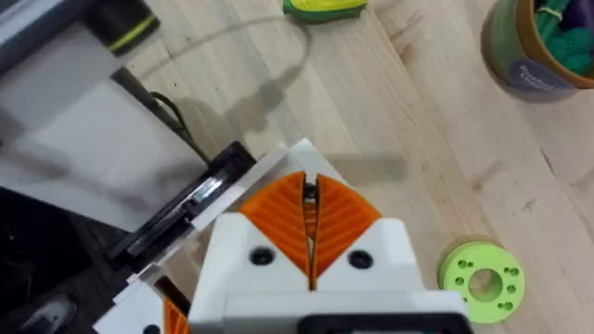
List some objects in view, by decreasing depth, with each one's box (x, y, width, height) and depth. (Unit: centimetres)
1. lime green plastic ring: [438, 241, 87, 83]; 36.6 cm
2. black cylinder: [84, 0, 76, 57]; 10.3 cm

